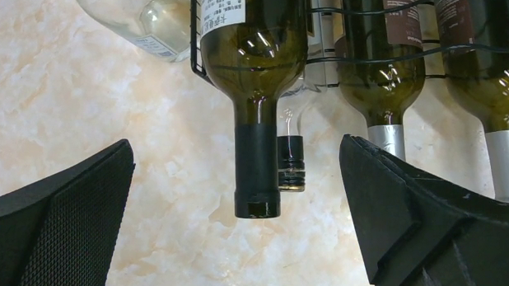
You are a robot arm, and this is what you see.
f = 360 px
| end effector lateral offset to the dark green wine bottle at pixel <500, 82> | Right: 8 inches |
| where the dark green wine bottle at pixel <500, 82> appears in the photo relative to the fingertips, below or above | Above |
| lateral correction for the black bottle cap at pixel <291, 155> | Right: 2 inches |
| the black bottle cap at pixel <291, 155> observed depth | 12 inches |
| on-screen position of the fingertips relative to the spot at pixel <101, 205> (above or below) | Above |
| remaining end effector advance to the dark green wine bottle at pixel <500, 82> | 4 inches |
